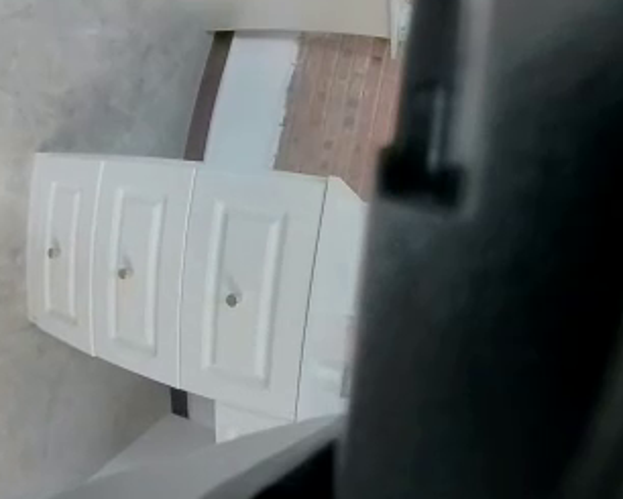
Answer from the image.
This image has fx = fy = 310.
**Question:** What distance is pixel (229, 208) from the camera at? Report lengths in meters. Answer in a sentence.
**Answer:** The z-distance from the camera to pixel (229, 208) is 0.478 meters.

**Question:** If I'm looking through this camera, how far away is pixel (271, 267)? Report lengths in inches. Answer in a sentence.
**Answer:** Pixel (271, 267) appears at a camera distance of 18.2 inches.

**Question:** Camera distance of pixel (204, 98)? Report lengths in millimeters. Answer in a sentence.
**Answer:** In this image, the depth of pixel (204, 98) is roughly 1157 millimeters.

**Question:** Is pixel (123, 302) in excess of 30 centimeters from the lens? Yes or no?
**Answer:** Yes.

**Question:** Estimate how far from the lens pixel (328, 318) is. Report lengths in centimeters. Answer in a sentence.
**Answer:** Pixel (328, 318) is at a depth of 52.0 centimeters.

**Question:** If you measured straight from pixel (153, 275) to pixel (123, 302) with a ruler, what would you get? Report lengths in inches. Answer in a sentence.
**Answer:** The 3D distance between pixel (153, 275) and pixel (123, 302) comes to 3.8 inches.

